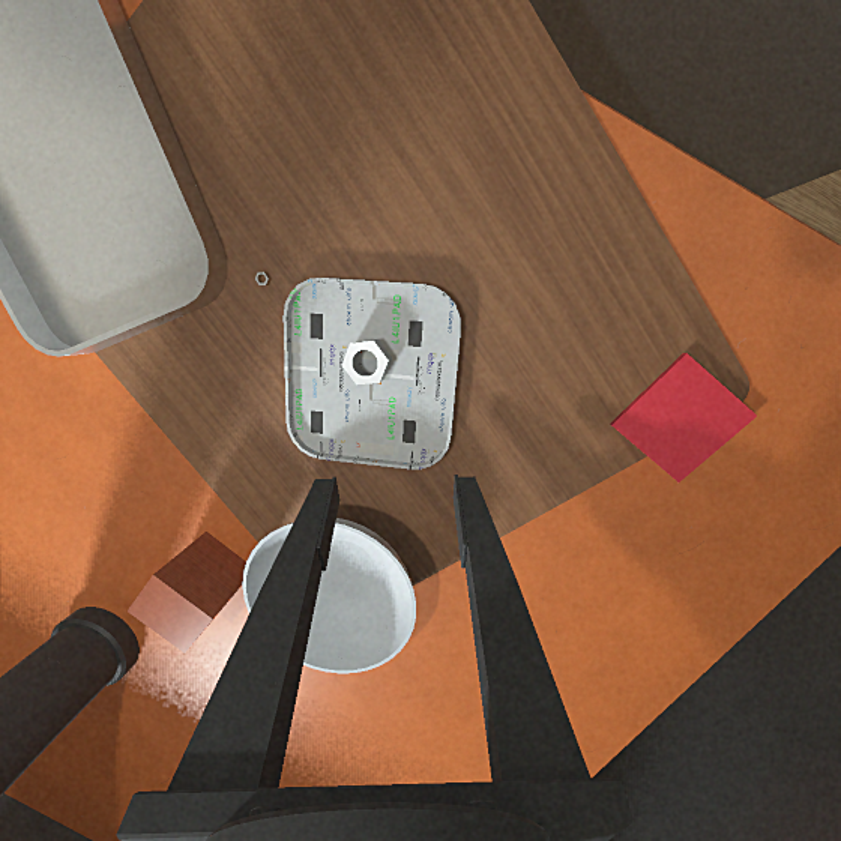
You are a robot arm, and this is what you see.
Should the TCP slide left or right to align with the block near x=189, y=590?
left
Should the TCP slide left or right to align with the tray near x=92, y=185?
left
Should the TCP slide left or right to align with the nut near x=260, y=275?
left
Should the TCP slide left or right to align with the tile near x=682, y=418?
right
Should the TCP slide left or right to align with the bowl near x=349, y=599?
left
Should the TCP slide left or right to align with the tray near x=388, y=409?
left
